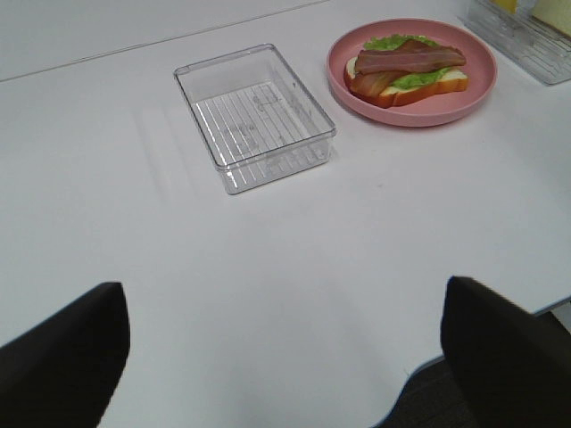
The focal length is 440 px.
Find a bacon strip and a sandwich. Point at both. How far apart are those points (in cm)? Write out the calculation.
Bacon strip: at (425, 58), depth ~ 55.3 cm
Sandwich: at (399, 70), depth ~ 54.6 cm
Gap across the image ~ 3.8 cm
Depth gap = 55.3 - 54.6 = 0.7 cm
Total distance = sqrt(gap across the image**2 + depth gap**2) = sqrt(3.8**2 + 0.7**2) = 3.9 cm
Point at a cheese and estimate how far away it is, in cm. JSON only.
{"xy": [554, 18], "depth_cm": 63.4}
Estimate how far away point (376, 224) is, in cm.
43.8
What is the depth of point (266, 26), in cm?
69.4
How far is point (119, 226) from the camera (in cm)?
45.2
